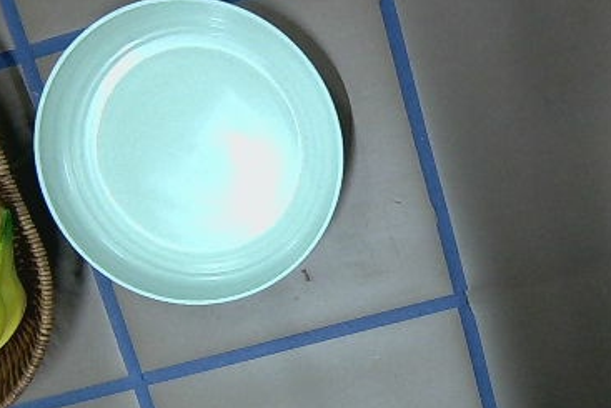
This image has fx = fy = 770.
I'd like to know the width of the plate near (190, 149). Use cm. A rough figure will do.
Roughly 19 cm.

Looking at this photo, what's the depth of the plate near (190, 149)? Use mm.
I'd say 510 mm.

